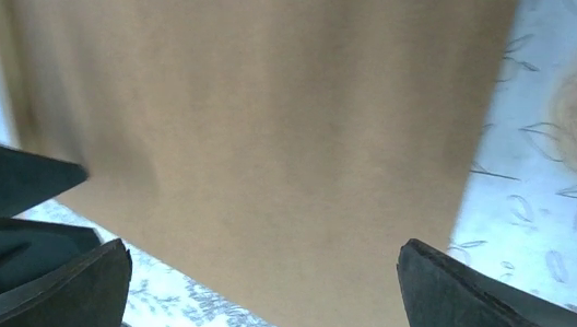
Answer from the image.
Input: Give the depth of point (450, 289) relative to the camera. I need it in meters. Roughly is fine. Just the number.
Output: 0.11
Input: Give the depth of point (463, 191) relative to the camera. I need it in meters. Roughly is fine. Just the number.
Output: 0.18
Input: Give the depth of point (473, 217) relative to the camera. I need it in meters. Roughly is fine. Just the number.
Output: 0.18
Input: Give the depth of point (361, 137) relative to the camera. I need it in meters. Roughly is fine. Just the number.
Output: 0.19
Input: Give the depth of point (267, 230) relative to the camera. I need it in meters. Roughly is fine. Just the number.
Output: 0.25
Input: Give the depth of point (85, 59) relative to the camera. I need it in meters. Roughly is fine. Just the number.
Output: 0.28
